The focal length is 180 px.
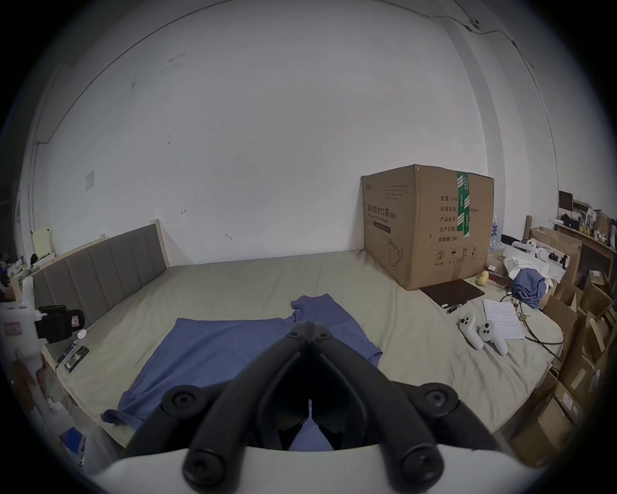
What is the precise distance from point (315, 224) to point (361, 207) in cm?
32.8

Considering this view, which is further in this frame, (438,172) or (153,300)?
(153,300)

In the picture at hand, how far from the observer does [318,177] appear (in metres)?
1.102

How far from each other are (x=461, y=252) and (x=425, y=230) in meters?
0.256

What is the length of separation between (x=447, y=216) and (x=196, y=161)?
4.781 ft

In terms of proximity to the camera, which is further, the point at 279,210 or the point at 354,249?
the point at 354,249

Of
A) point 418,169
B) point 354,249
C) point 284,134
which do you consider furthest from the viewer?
point 354,249

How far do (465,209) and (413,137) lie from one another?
2.532 ft

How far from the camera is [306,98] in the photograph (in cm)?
93.2

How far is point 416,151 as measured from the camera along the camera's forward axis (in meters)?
1.044

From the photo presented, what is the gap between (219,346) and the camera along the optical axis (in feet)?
1.448

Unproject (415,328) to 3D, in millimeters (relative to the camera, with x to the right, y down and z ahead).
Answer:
(323, 243, 457)

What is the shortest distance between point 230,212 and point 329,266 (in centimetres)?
72.9

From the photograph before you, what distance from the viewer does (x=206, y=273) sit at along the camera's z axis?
100.8 cm

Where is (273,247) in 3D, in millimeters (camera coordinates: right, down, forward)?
(-233, -3, 1212)

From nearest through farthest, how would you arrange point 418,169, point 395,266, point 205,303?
point 418,169 < point 205,303 < point 395,266

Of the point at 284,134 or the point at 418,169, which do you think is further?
the point at 284,134

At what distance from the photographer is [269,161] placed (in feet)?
3.463

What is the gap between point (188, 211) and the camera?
1109 mm

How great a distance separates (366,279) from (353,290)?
4.88 inches

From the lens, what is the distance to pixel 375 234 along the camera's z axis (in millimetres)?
1002

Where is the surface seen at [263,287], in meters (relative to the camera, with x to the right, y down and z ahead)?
(-0.203, 0.180, 0.802)

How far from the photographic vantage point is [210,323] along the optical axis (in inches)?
21.48
